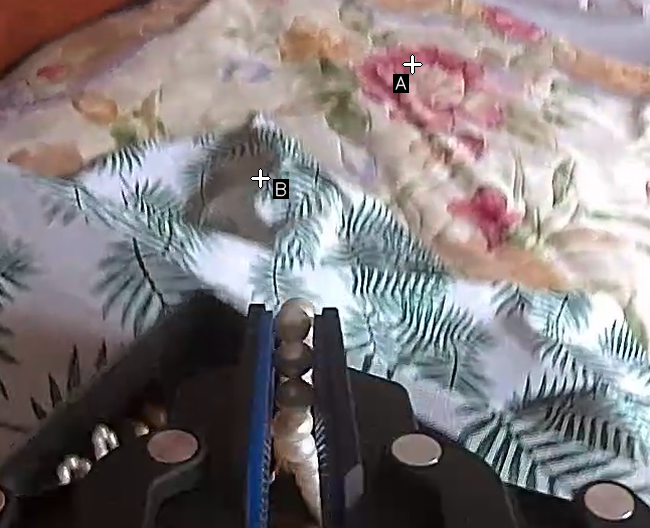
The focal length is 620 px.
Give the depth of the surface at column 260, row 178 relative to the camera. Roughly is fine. 741 mm.
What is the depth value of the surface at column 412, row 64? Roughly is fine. 1053 mm.
